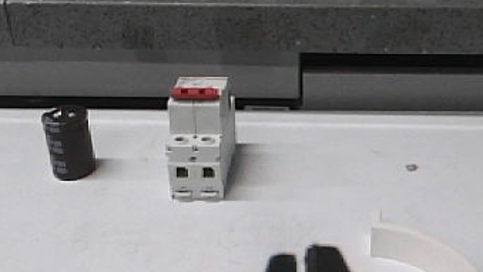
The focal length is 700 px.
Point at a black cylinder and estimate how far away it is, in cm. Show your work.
Position in the image: (66, 123)
Edge pixels: (62, 107), (77, 178)
Apparent span = √((77 - 62)² + (178 - 107)²) = 73 px
Physical span ≈ 5.1 cm
Distance from the camera = focal length · physical span / apparent span = 700 · 5.1 / 73 = 48.9 cm
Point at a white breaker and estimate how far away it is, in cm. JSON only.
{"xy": [201, 104], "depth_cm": 46.1}
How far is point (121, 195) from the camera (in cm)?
48.1
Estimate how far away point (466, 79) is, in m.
0.583
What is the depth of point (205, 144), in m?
0.460
